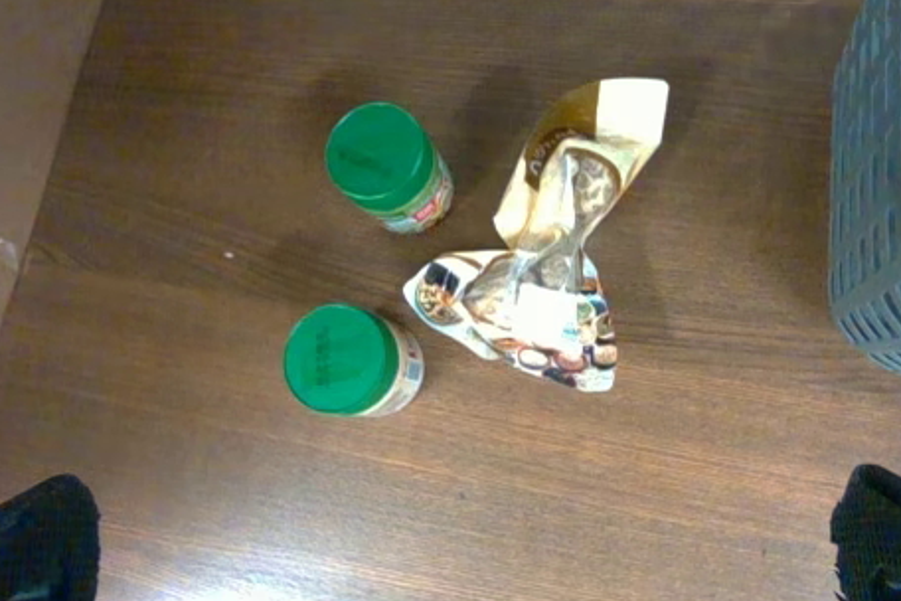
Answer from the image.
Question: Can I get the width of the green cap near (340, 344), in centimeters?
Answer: I'd estimate 6.8 centimeters.

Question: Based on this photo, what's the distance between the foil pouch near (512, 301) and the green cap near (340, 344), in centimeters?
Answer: I get 10.7 centimeters.

